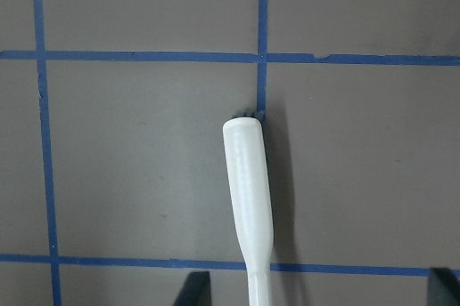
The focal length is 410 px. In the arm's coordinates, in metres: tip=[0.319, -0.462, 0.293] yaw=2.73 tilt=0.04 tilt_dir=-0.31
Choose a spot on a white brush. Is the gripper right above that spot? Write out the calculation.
White brush: at (246, 165)
Going straight down, the gripper lands at: (309, 161)
Gap right in the image ≈ -0.061 m
Gap up in the image ≈ 0.006 m
Image right, in the arm's axes = (cos(yaw), sin(yaw)) = (cos(2.73), sin(2.73)) = (-0.916, 0.400)
Image up, in the arm's axes = (-sin(yaw), cos(yaw)) = (-0.400, -0.916)
Move = gap right · image right + gap up · image up = -0.061 · (-0.916, 0.400) + 0.006 · (-0.400, -0.916) = (0.053, -0.030) m
New position = tip + move = (0.319, -0.462) + (0.053, -0.030) = (0.372, -0.492) m
Distance to move = √(0.053² + (-0.030)²) = 0.061 m
Lined up (within 0.02 m)? 0.061 ≥ 0.02, so no
